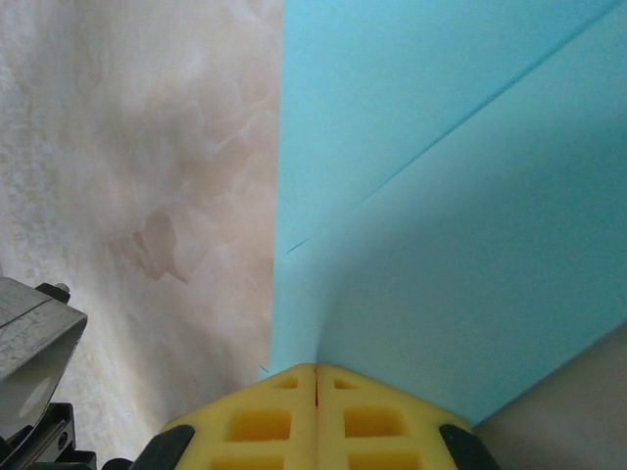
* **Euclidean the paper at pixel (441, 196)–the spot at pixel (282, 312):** 53 millimeters
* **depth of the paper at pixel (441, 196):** 65 millimeters
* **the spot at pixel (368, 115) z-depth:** 71 millimeters
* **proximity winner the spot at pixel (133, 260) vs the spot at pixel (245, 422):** The spot at pixel (245, 422)
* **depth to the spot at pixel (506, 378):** 62 millimeters
